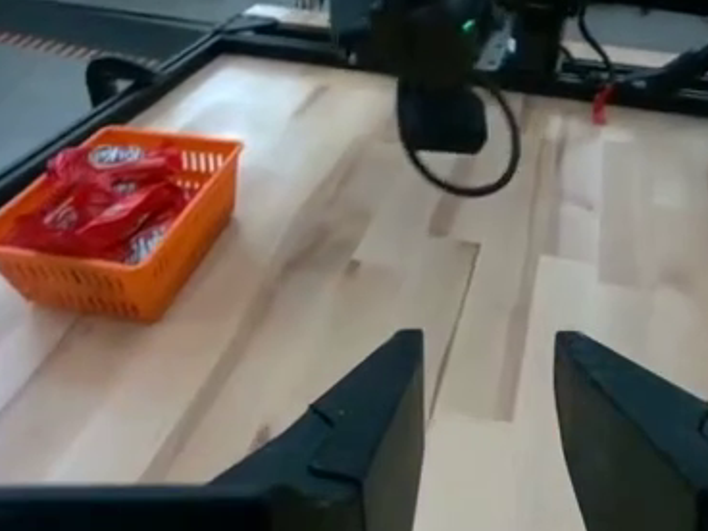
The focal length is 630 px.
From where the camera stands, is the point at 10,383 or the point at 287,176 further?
the point at 287,176

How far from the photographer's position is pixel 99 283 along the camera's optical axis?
38.8 cm

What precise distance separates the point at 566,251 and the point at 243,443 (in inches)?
10.40

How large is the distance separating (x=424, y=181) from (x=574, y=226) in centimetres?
13.2

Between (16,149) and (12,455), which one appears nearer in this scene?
(12,455)

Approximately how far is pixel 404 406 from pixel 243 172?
49.6 centimetres

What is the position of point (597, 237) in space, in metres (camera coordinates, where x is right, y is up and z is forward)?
(0.188, 0.021, 0.462)

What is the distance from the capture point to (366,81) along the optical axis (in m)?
0.69

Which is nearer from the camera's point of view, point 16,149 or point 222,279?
point 222,279

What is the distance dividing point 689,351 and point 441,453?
0.18 m

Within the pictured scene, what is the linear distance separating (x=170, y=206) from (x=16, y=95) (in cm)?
287.0

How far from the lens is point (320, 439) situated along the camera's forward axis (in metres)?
0.07

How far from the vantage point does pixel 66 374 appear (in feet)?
1.26

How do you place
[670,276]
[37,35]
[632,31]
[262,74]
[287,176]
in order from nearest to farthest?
[670,276] < [287,176] < [262,74] < [632,31] < [37,35]

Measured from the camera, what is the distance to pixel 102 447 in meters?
0.34

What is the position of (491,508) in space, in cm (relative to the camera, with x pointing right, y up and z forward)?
(6.8, -11.9, 30.1)

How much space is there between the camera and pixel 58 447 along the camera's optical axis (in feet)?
1.14

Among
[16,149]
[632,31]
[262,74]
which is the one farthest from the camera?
[16,149]

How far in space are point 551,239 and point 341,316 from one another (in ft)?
0.58

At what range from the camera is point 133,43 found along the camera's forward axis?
10.962 feet

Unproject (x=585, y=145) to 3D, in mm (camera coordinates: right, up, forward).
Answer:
(223, 116, 575)

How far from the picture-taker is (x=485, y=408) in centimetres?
34.7

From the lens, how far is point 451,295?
42.1 centimetres
